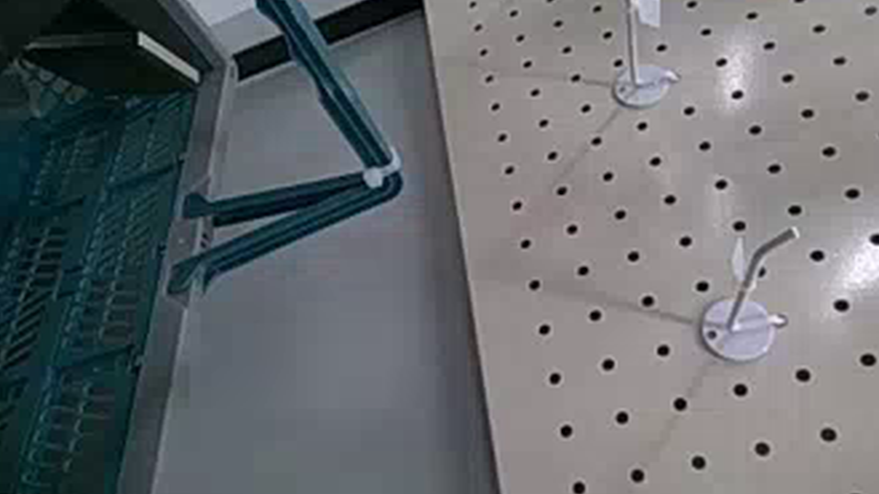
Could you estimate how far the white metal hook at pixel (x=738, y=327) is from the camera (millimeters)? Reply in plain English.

The depth is 287 millimetres.

